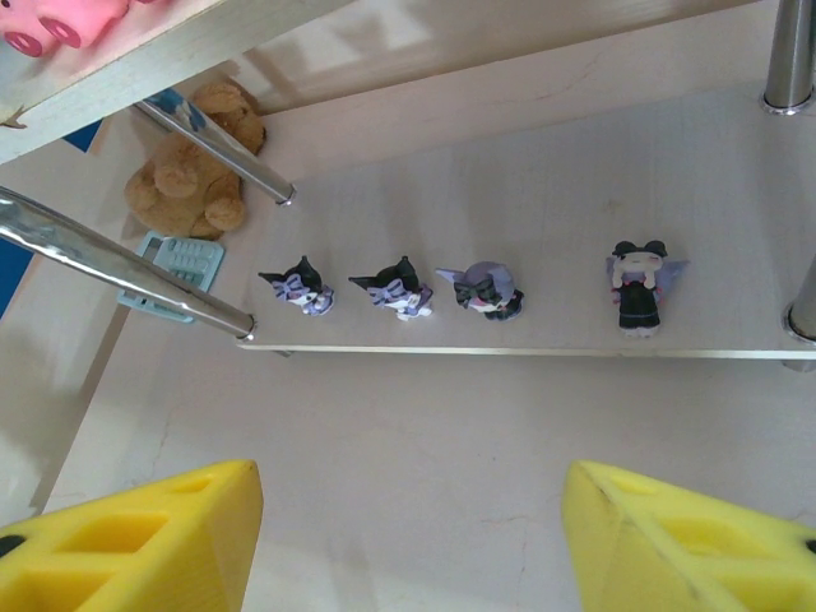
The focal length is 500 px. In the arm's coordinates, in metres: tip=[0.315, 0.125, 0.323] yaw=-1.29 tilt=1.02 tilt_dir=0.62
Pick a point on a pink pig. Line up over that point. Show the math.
Pink pig: at (21, 28)
Spot straight below the gripper: (629, 538)
Error right in the picture ≈ -0.149 m
Error up in the picture ≈ 0.174 m
Picture right, in the arm's axes = (cos(yaw), sin(yaw)) = (cos(-1.29), sin(-1.29)) = (0.277, -0.961)
Picture up, in the arm's axes = (-sin(yaw), cos(yaw)) = (0.961, 0.277)
Move = error right × picture right + error up × picture up = -0.149 × (0.277, -0.961) + 0.174 × (0.961, 0.277) = (0.126, 0.191) m
New position = tip + move = (0.315, 0.125) + (0.126, 0.191) = (0.441, 0.316) m
Distance to move = √(0.126² + 0.191²) = 0.229 m
Already lined up (within 0.02 m)? 0.229 ≥ 0.02, so no
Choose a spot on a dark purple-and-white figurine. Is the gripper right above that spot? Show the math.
Dark purple-and-white figurine: at (486, 287)
Spot straight below the gripper: (629, 538)
Error right in the picture ≈ -0.048 m
Error up in the picture ≈ 0.148 m
Picture right, in the arm's axes = (cos(yaw), sin(yaw)) = (cos(-1.29), sin(-1.29)) = (0.277, -0.961)
Picture up, in the arm's axes = (-sin(yaw), cos(yaw)) = (0.961, 0.277)
Move = error right × picture right + error up × picture up = -0.048 × (0.277, -0.961) + 0.148 × (0.961, 0.277) = (0.129, 0.087) m
New position = tip + move = (0.315, 0.125) + (0.129, 0.087) = (0.444, 0.212) m
Distance to move = √(0.129² + 0.087²) = 0.156 m
Lined up (within 0.02 m)? 0.156 ≥ 0.02, so no
